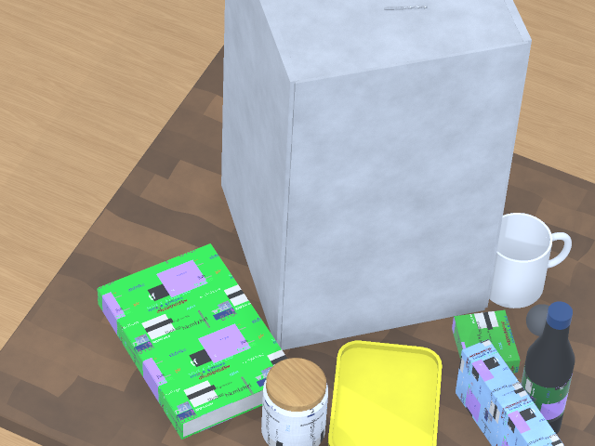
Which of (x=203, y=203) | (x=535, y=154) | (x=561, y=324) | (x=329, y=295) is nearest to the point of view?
(x=561, y=324)

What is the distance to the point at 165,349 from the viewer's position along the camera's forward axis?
293.2cm

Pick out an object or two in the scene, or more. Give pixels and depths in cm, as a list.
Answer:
- book (192, 338): 294.5 cm
- bottle (550, 365): 279.0 cm

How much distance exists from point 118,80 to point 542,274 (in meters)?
1.666

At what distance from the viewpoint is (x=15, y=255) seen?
4195 millimetres

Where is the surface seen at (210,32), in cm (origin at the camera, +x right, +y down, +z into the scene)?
(-17.5, -38.5, 458.9)

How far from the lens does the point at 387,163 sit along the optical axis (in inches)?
108.19

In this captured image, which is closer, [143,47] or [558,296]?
[558,296]

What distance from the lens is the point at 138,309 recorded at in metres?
2.972

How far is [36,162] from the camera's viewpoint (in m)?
4.346

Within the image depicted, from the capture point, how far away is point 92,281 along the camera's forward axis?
3.044 metres

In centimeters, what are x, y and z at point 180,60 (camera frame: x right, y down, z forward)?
(-23.2, -32.3, 453.4)

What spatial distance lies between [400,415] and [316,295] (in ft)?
0.615

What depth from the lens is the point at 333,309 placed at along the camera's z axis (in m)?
2.944

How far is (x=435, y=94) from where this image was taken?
2.676m

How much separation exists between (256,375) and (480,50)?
54.7cm

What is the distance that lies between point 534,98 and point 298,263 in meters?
1.743
